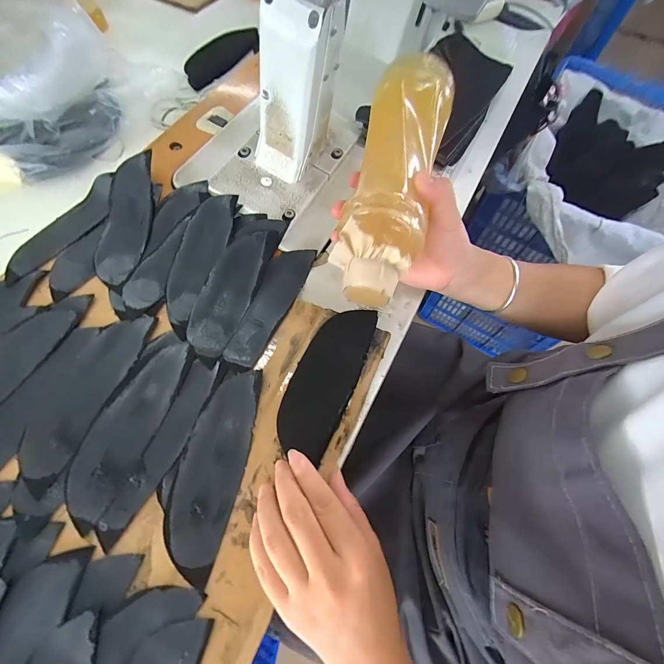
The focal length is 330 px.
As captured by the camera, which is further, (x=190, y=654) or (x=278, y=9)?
(x=278, y=9)

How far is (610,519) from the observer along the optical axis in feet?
0.596

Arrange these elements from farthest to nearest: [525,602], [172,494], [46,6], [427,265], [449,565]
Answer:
[46,6] > [449,565] > [427,265] > [172,494] > [525,602]

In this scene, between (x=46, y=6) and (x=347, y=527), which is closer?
(x=347, y=527)

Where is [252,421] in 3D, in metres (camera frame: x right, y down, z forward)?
(-0.065, 0.073, 0.268)

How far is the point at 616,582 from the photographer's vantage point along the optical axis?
6.72 inches

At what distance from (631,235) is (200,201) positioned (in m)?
0.752

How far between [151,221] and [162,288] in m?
0.078

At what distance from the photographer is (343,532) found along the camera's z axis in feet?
0.682

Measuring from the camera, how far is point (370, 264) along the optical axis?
0.233 meters

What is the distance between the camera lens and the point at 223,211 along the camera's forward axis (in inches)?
13.30

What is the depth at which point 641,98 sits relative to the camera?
89.7 centimetres

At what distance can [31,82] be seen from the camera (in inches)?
12.24

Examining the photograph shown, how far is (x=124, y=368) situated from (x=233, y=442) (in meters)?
0.116

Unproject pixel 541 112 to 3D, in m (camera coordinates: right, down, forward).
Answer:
(0.375, -0.392, 0.588)

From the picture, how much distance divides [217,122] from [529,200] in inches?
22.93

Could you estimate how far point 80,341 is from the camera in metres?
0.286

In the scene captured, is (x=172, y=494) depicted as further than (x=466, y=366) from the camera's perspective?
No

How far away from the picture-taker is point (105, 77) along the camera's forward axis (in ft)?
1.294

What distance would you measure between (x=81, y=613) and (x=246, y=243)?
0.306m

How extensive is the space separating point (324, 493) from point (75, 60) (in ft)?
1.749

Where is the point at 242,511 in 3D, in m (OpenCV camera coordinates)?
(-0.066, 0.132, 0.242)

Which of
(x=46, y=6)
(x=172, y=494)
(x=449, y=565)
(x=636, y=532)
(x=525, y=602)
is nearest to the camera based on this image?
(x=636, y=532)
